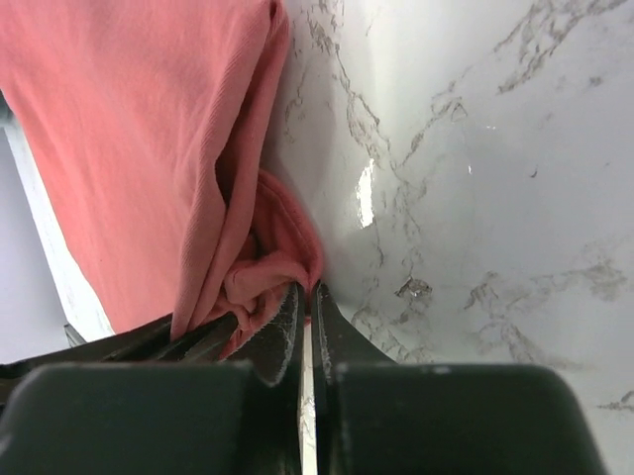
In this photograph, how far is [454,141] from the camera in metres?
0.098

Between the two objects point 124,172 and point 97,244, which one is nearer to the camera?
point 124,172

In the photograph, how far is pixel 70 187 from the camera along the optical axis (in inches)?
10.54

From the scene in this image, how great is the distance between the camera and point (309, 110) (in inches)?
5.16

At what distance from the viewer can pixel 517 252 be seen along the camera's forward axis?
9.5cm

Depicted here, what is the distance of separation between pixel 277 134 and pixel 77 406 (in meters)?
0.126

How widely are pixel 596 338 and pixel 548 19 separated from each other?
70 millimetres

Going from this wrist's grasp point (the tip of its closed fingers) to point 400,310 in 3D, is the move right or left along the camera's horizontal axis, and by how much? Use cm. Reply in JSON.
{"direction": "right", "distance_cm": 3.0}

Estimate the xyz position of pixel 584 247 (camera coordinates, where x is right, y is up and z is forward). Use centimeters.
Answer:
(5.9, -0.2, 8.4)

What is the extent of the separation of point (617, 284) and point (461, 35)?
6.6cm

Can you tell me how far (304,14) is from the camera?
122 mm

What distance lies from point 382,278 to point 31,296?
2.664 ft

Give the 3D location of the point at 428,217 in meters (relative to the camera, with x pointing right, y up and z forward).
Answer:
(0.032, 0.006, 0.110)

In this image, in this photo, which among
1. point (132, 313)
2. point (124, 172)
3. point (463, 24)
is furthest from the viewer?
point (132, 313)

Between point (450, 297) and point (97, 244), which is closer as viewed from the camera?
point (450, 297)

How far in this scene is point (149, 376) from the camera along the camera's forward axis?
1.33 inches

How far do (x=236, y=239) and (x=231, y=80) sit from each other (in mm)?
54

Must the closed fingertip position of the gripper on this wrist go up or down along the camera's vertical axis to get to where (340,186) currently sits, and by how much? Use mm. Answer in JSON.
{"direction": "up", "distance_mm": 38}

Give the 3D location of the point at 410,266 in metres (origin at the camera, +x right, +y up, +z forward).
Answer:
(0.029, -0.009, 0.119)

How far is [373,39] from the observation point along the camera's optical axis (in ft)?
0.350

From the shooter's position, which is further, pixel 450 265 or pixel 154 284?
pixel 154 284

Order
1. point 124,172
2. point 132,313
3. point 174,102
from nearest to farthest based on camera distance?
point 174,102 < point 124,172 < point 132,313

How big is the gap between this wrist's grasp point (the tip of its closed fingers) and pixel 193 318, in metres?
0.047

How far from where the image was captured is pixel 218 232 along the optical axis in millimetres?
133

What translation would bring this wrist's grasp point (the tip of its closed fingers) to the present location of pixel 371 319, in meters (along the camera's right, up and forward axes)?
(0.022, -0.008, -0.012)

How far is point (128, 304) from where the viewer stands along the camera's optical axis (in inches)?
9.71

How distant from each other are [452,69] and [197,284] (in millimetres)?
107
